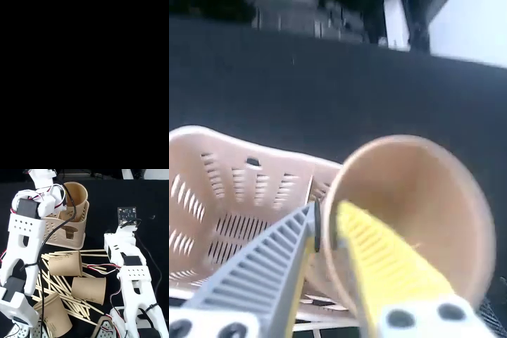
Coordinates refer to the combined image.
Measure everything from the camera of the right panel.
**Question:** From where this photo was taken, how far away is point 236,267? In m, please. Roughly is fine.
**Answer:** Approx. 0.09 m.

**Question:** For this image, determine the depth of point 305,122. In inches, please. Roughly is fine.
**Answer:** Approx. 14 in.

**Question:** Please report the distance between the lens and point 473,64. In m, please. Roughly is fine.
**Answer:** Approx. 0.45 m.

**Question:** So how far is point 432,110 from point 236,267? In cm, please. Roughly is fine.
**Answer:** Approx. 37 cm.

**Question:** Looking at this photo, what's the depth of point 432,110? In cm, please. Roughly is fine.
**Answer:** Approx. 41 cm.

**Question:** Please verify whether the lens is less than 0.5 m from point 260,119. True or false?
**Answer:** True.

